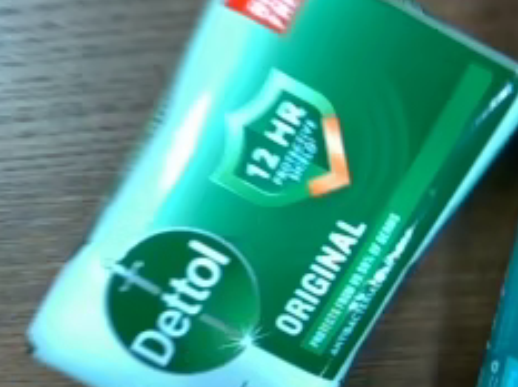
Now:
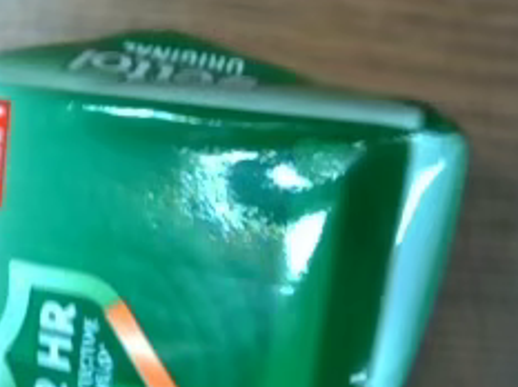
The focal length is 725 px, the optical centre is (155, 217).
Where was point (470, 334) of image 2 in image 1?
hidden
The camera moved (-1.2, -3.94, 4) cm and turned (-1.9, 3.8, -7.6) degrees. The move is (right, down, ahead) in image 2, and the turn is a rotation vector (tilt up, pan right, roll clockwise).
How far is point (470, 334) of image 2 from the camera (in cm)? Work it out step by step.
Same point in image 1: hidden, so can't triangulate
Estimated depth ≈ 11.2 cm
